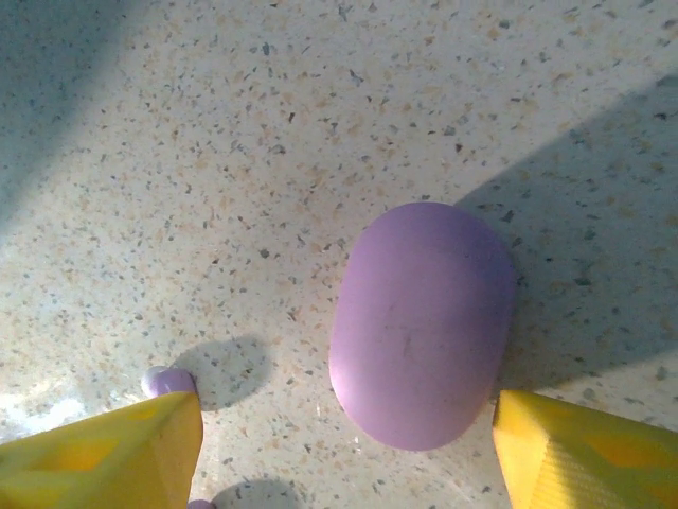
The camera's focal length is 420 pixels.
### camera-to-point (189,240) minus camera-to-lilac charging case at (423,323)? Give it in millimetres. Number only.
71

### I'm wondering how far point (328,181) is from the lilac charging case at (423,323). Give it in millimetres. Number only.
63

### What's farther from the viewpoint: point (73,29) or point (303,244)?
point (73,29)

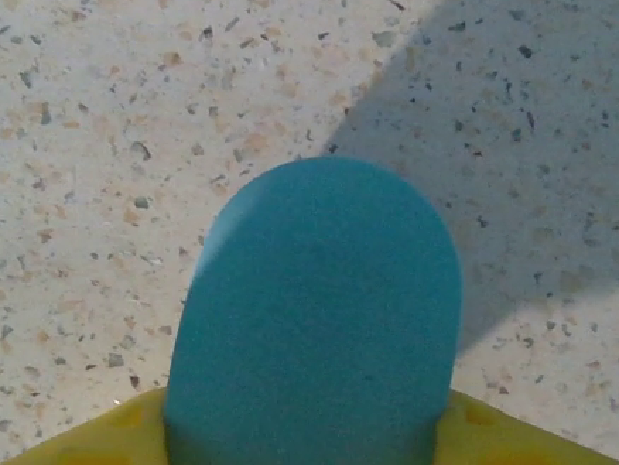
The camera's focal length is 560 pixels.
### camera-to-point (370,16) minus camera-to-blue case at (315,330)? Give it in millimetres. Number only.
31

### I'm wondering how far the blue case at (315,330) is from point (78,48). Give it in millimetres. Number only.
78

### What's farther from the viewpoint: point (289,344) or point (78,48)?
point (78,48)

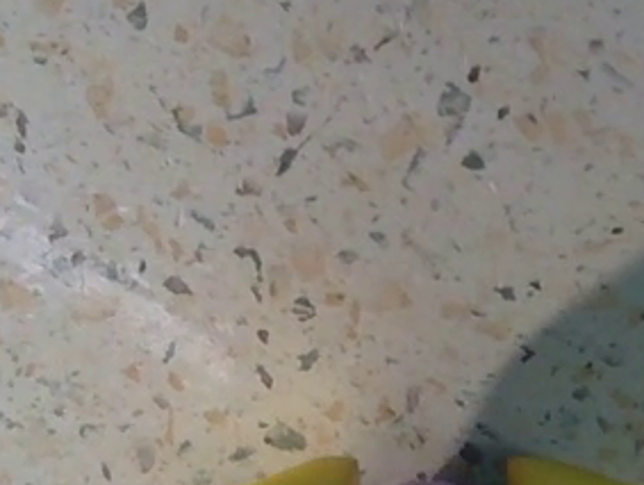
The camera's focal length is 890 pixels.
### I'm wondering how far point (237,426) is from point (58,33). Give it in millimetres. Number only.
47

